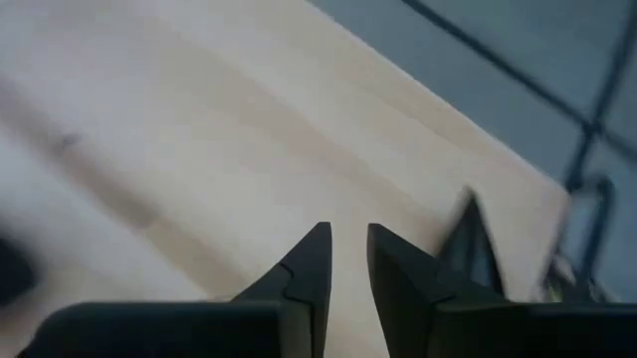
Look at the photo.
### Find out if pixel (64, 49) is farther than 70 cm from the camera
No.

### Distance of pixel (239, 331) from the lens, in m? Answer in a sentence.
The estimated depth of pixel (239, 331) from the camera is 0.036 m.

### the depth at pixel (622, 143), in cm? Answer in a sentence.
From the viewpoint of this photo, pixel (622, 143) is 155.1 cm away.

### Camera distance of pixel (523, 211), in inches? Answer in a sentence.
Seen from the camera, pixel (523, 211) lies at a depth of 9.3 in.

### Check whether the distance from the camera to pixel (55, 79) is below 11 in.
No.

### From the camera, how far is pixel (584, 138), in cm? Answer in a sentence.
Looking through the camera, pixel (584, 138) is about 151.2 cm away.

